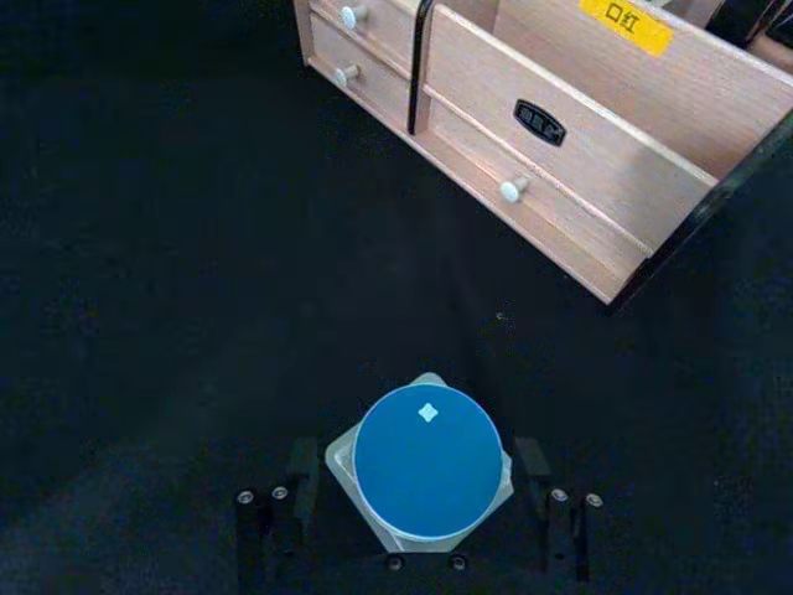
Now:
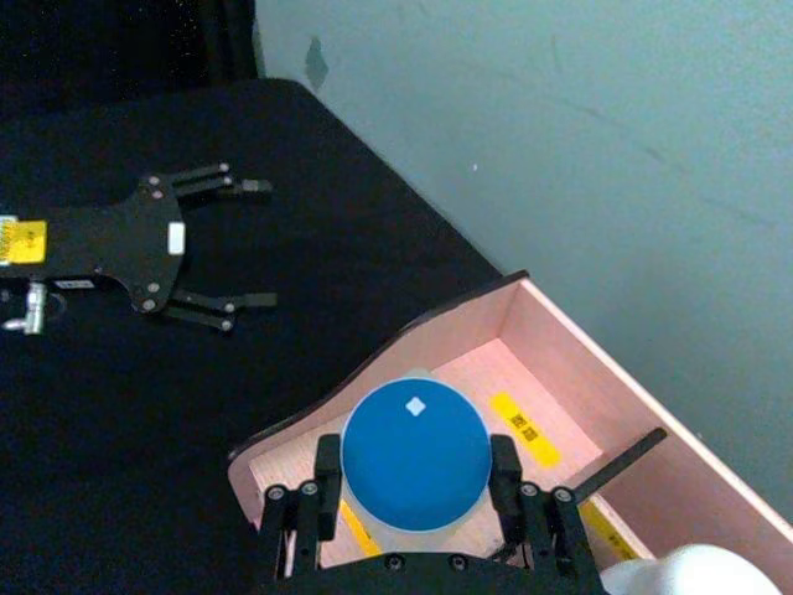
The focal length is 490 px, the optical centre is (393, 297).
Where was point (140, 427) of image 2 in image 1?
[183, 25]
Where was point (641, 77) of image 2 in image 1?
out of view
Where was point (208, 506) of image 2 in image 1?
[265, 61]
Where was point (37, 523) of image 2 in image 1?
[123, 86]
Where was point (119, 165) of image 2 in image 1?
out of view
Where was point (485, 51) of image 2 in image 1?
out of view
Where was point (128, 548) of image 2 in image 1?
[207, 90]
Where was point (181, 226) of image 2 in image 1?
out of view
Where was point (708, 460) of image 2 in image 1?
out of view
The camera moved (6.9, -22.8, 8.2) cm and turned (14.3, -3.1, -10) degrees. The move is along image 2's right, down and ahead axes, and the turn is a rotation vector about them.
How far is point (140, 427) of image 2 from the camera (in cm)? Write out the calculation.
In image 1: (183, 25)
Lens distortion: small
With the camera's turn undone = (183, 25) rotated by (-14.3, 3.1, 10) degrees = (267, 146)
Shift in y = 146 − 427 = -281 px
Pixels from centre = 146 − 297 = -151 px
Depth = (focal length × move down − pixels from centre × move ahead) ÷ shift = (490 × (-22.8) − (-151) × 8.2) ÷ (-281) = (-11172 − (-1238.2)) ÷ (-281) = -9933.8 ÷ (-281) = 35.4 cm
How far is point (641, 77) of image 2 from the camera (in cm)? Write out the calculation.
In image 1: out of view, so can't triangulate
Depth ≈ 30.4 cm
